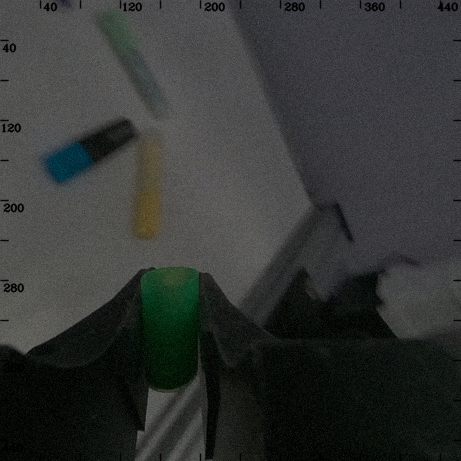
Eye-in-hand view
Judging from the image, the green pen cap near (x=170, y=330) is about 4 centimeters long.
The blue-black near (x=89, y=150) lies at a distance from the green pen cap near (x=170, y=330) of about 25 centimeters.
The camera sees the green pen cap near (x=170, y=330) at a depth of 10 centimeters.
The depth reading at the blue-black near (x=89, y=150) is 32 centimeters.
